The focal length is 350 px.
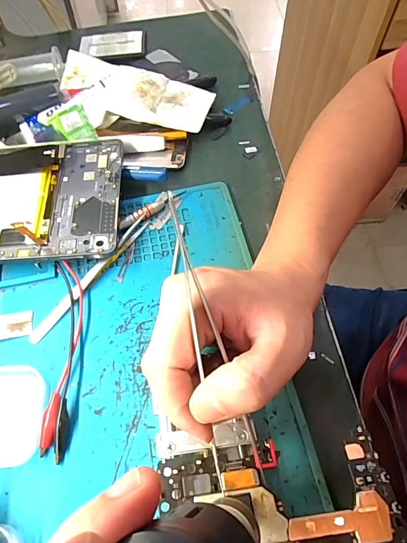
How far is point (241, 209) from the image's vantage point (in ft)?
1.054

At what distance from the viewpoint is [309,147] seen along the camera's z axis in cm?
29.5

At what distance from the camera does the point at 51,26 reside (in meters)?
0.475

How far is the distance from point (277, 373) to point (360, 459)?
89 millimetres

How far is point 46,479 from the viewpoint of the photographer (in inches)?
8.22

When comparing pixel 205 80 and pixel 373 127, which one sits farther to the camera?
pixel 205 80

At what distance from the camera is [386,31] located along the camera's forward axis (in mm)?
650

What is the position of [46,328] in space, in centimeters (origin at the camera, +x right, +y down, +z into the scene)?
(-12.1, 4.5, 26.1)

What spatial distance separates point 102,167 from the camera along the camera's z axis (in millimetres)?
323

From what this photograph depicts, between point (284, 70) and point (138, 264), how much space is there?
3.588 ft

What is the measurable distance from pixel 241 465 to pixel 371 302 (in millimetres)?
396

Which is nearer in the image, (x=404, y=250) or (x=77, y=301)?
(x=77, y=301)

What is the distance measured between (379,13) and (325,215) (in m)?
0.598

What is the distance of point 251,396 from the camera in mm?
144

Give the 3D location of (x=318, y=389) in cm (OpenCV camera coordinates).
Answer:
(7.7, 8.1, 23.8)

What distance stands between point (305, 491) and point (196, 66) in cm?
44.1

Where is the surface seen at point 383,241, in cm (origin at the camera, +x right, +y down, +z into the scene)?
(58.4, -8.9, 120.0)

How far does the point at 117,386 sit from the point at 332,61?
0.997 meters

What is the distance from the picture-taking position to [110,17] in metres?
1.978

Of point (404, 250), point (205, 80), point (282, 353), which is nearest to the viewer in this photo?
point (282, 353)

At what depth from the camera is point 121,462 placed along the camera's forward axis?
0.213m

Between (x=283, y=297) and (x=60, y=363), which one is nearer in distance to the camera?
(x=283, y=297)

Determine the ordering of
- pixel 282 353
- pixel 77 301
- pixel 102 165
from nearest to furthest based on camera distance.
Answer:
pixel 282 353, pixel 77 301, pixel 102 165
